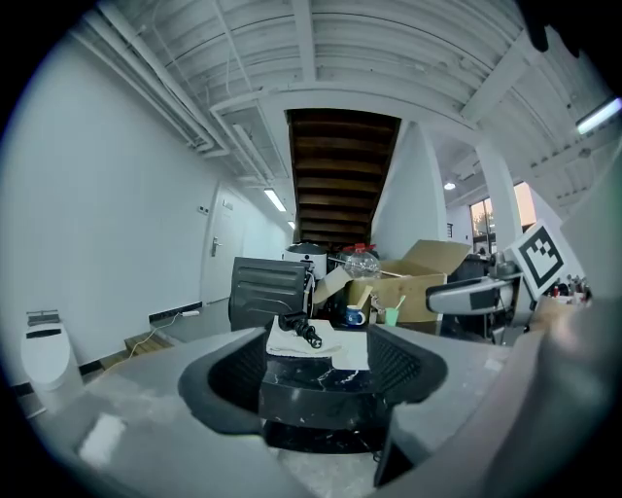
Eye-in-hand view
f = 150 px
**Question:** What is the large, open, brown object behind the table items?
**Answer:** It is a cardboard box.

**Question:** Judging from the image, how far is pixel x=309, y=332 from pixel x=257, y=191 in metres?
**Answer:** about 3.68 metres

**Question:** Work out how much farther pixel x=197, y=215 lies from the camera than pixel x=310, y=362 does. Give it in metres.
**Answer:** about 1.40 metres

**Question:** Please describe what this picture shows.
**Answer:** The picture shows a wide-angle view of a white-walled indoor space with the underside of a dark staircase, an open cardboard box, cups, a black item with a cord lying on a light cloth, and a black-and-white square marker on the right.

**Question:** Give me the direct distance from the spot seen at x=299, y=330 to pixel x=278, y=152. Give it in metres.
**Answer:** about 2.17 metres

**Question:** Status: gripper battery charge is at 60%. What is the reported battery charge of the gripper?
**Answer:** 60%.

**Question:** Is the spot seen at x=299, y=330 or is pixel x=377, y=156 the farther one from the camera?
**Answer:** pixel x=377, y=156

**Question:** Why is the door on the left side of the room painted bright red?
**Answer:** The door on the left is not red; it is white.

